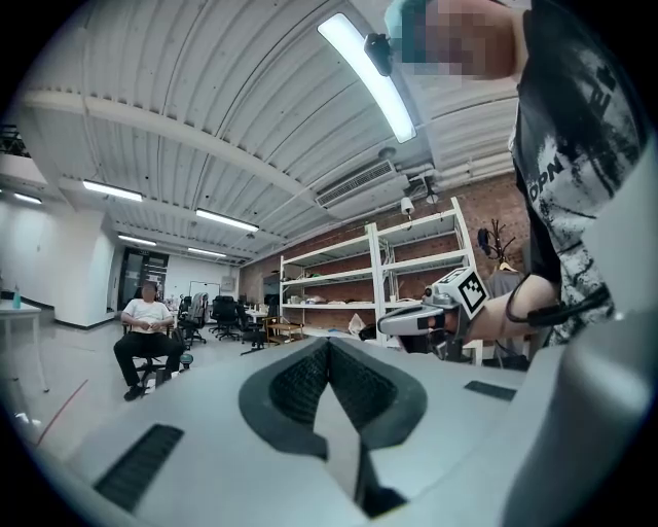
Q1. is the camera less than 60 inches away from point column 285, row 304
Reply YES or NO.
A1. NO

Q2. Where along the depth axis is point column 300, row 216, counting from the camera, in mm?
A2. 3347 millimetres

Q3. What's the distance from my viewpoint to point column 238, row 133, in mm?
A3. 1352 millimetres

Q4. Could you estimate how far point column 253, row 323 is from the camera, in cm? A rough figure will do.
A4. 354 centimetres

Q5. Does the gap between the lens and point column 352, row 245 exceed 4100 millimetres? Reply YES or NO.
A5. NO

